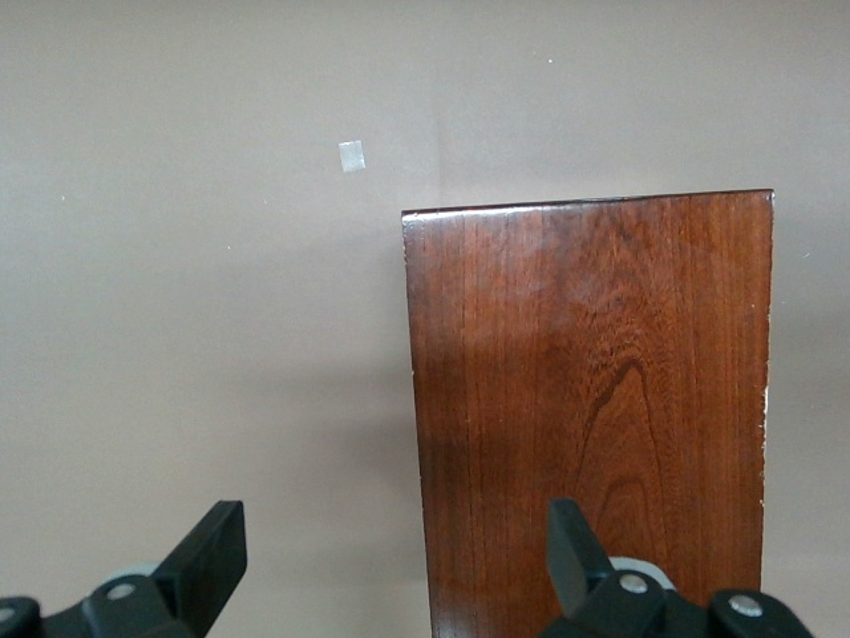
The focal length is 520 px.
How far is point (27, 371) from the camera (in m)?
0.581
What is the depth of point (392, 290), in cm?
56.9
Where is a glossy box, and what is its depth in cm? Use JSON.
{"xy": [590, 398], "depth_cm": 37.1}
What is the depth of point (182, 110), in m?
0.540
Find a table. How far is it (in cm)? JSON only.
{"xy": [173, 291], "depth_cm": 56.8}
